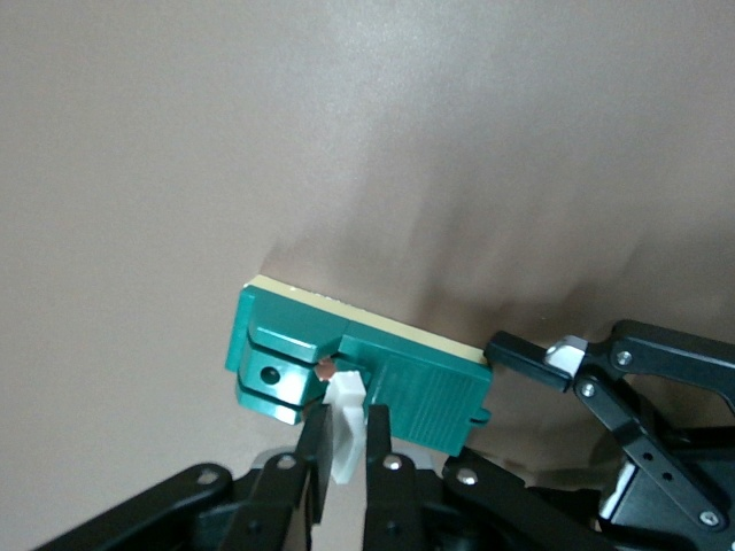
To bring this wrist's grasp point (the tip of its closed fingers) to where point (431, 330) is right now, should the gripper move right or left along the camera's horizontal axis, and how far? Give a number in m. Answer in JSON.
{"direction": "right", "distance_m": 0.040}

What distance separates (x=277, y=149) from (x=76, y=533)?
15.8 centimetres

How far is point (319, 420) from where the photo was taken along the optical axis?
150mm

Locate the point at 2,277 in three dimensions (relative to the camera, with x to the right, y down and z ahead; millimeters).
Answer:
(-204, 0, 244)

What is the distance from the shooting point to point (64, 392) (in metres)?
0.259

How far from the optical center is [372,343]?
18.8 cm

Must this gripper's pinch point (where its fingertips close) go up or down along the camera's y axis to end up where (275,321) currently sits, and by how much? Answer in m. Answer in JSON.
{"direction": "up", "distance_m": 0.041}

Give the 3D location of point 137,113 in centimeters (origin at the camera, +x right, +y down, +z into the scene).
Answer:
(-11.0, -7.7, 20.7)

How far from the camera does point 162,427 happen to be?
0.256 metres

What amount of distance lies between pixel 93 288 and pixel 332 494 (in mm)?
173

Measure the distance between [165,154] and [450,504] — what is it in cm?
19.4

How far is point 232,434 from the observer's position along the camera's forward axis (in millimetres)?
250

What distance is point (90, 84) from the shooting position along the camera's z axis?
20.7 cm

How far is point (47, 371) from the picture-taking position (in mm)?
257

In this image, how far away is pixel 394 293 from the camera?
0.212 metres

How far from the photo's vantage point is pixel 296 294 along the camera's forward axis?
21.2cm

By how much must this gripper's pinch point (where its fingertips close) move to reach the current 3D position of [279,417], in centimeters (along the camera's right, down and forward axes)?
(-2.8, 0.0, 2.4)

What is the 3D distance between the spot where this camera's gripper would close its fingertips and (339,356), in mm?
38

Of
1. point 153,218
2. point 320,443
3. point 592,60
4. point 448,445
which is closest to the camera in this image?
point 320,443

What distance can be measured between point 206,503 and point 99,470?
0.220m

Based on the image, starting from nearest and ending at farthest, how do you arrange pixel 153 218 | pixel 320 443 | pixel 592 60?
pixel 320 443, pixel 592 60, pixel 153 218

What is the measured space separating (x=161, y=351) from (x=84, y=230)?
0.075 metres

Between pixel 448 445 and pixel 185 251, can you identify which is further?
pixel 185 251

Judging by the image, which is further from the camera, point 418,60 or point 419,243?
point 419,243

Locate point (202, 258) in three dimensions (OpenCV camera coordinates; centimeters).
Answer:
(-8.4, -0.9, 22.3)

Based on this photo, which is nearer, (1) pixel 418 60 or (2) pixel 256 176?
(1) pixel 418 60

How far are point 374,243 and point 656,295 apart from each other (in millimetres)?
127
